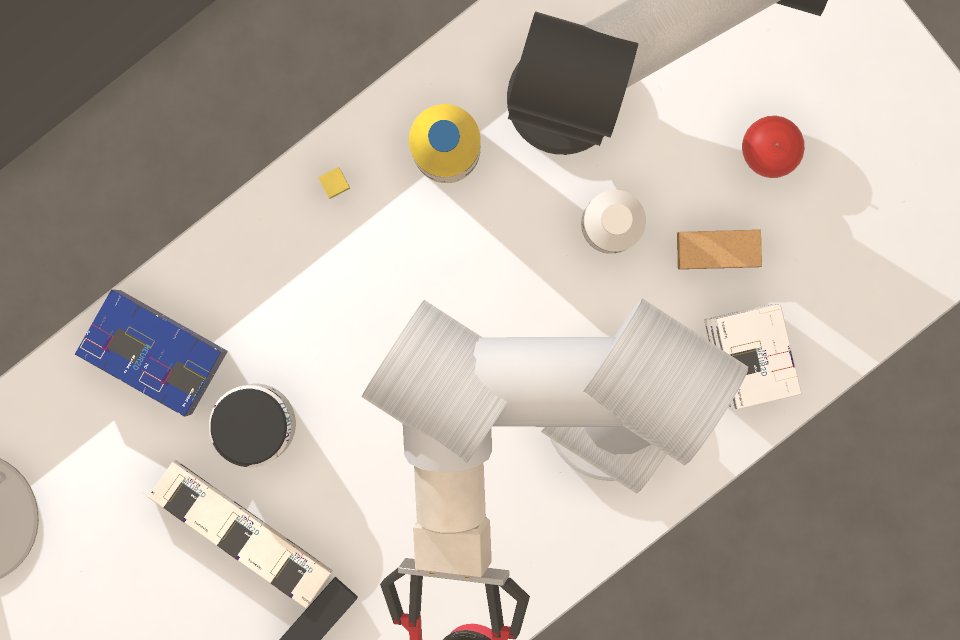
Please tell me the depth of point <738, 64> as seen from the camera. Give it in feet.
Answer:
Along the camera's viewing axis, point <738, 64> is 10 feet out.
If I drew a straight line from point <441, 228> to the box near <719, 249>, how long would it be? Give it in feet.
Answer:
Measured in 3D, the distance from point <441, 228> to the box near <719, 249> is 1 foot.
What's the as-the-crow-flies distance from the block near <334, 182> to the bottle near <613, 221>? Give it in feet.
Answer:
The Euclidean distance from the block near <334, 182> to the bottle near <613, 221> measures 1 foot.
depth of the block near <334, 182>
Give it in feet.
Answer:
In camera coordinates, the block near <334, 182> has a depth of 10 feet.
Find the depth of the bottle near <613, 221>. Give it in feet.
Answer:
The bottle near <613, 221> has a depth from the camera of 9 feet.
What distance separates point <738, 64> from point <10, 491>? Give it in feet.
Answer:
Taking depth into account, point <738, 64> and point <10, 491> are 3 feet apart.
